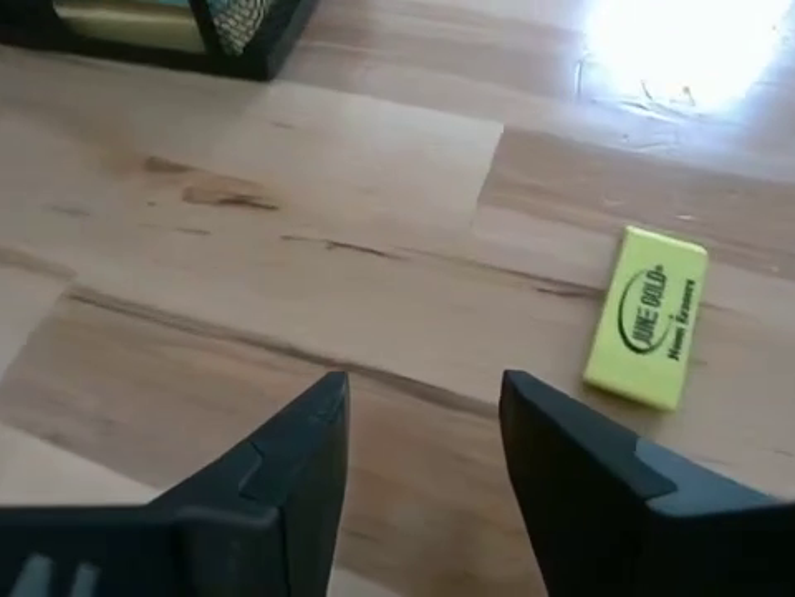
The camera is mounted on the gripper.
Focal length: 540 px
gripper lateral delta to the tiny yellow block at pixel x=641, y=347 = right 5 cm
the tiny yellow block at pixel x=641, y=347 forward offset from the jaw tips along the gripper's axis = 2 cm
